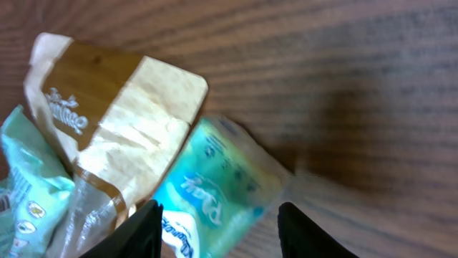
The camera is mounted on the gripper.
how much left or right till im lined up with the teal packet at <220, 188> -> 3 millimeters left.
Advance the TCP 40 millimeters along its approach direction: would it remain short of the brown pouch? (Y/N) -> Y.
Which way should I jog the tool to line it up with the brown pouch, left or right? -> Left.
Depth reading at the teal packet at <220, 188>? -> About 107 millimeters.
